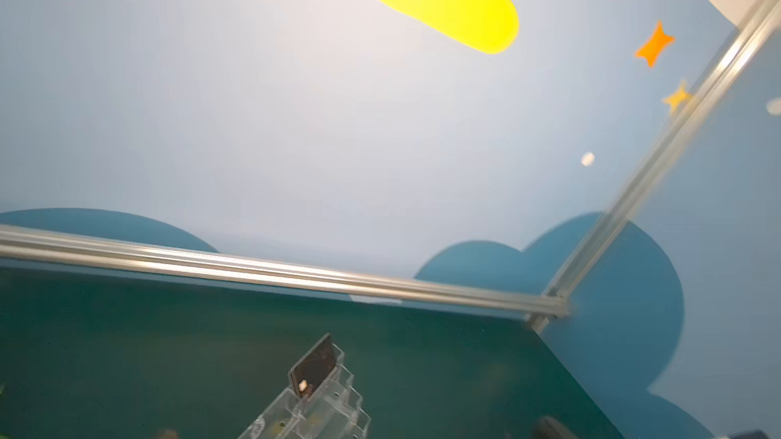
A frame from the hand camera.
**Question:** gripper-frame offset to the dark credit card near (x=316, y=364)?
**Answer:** 4.2 cm to the left / 24.2 cm down / 24.2 cm forward

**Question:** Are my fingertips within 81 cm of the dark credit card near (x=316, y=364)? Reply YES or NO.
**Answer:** YES

